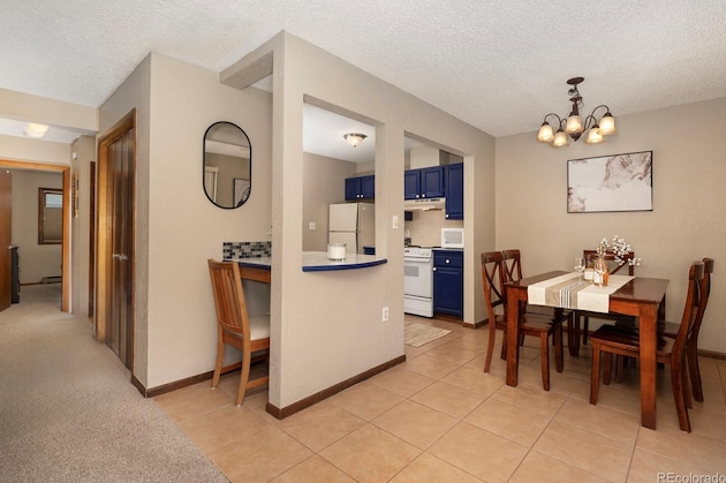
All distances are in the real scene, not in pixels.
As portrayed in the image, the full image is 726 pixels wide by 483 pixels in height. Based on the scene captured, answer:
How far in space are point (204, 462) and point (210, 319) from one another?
4.01 ft

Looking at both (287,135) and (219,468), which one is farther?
(287,135)

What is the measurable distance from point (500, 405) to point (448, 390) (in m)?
0.38

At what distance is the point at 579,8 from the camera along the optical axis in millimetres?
2098

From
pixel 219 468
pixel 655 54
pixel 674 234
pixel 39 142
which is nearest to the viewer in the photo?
pixel 219 468

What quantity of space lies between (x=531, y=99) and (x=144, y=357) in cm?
399

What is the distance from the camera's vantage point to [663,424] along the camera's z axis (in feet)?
7.27

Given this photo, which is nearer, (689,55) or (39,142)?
(689,55)

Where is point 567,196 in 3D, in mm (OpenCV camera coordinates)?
(2427, -532, 4317)

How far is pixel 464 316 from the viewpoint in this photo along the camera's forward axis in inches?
180

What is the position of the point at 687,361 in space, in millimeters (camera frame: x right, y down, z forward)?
(2458, 908, 2754)

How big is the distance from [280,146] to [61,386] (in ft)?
7.99

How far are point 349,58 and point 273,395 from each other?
94.5 inches

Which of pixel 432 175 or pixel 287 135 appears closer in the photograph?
pixel 287 135

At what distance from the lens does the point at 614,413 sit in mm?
2363

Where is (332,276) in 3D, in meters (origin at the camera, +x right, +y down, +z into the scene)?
(-0.22, 0.25, 2.63)

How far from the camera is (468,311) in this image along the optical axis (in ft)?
14.9

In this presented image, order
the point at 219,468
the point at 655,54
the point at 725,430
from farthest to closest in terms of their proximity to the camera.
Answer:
the point at 655,54
the point at 725,430
the point at 219,468

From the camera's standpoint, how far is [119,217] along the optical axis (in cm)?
326

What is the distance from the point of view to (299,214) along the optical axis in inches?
94.4

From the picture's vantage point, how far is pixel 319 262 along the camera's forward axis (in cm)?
271

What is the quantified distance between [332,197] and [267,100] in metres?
3.03

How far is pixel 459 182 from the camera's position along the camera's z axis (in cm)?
477
